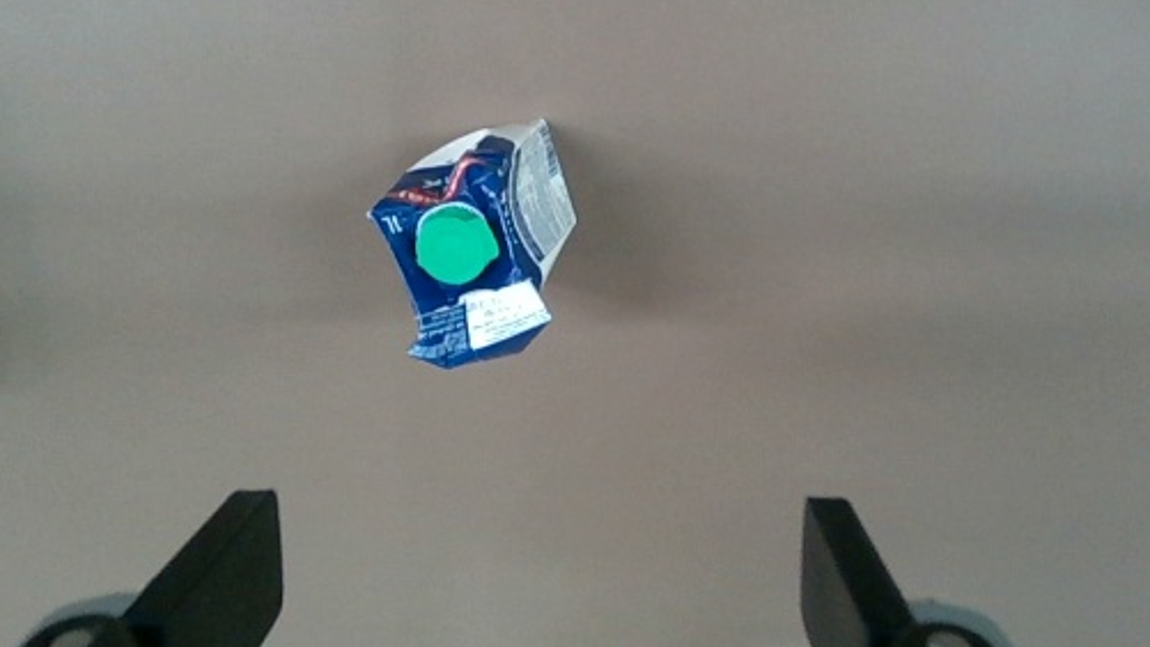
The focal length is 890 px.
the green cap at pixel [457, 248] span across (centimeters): 3.4
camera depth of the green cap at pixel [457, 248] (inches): 14.8
